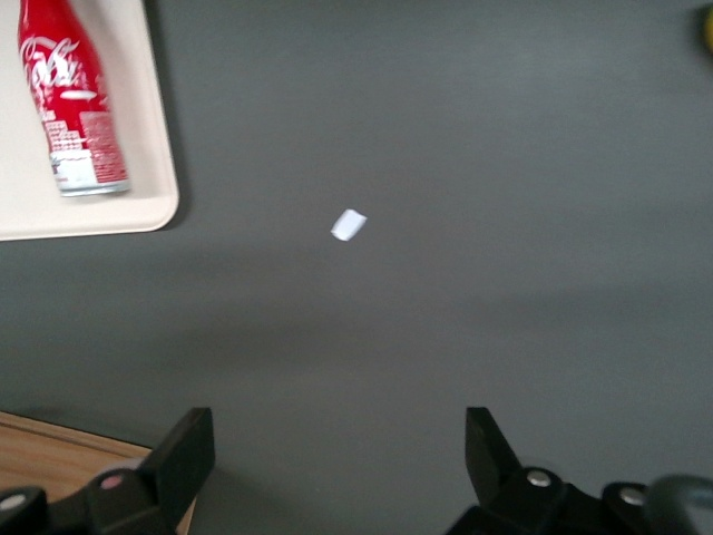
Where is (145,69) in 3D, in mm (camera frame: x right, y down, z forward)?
(-186, -171, 367)

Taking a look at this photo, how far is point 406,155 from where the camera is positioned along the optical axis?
388 millimetres

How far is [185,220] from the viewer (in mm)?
402

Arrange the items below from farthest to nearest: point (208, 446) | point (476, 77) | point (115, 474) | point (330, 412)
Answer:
point (330, 412) → point (476, 77) → point (208, 446) → point (115, 474)

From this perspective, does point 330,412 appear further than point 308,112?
Yes

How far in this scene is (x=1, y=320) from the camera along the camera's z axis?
426 mm

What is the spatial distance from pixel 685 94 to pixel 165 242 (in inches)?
19.44

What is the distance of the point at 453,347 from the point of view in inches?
17.39

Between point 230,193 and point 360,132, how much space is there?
0.433ft

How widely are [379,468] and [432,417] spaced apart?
0.088 meters

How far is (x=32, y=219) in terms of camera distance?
398 mm

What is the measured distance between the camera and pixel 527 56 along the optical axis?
36.8cm

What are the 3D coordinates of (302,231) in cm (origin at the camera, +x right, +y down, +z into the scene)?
(-5.6, -3.5, 40.6)

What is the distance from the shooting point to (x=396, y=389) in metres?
0.455

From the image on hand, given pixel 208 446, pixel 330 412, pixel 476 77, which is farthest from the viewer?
pixel 330 412

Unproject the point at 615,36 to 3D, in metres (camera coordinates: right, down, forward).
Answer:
(0.218, -0.199, 0.365)

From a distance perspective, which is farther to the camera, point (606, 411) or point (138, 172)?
point (606, 411)

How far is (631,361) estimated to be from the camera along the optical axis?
451mm

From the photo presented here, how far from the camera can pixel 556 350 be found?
1.460ft

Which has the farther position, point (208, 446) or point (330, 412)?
point (330, 412)

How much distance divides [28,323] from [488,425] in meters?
0.481

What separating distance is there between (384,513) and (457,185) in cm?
38.3

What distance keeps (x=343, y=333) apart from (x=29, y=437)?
1.113 ft
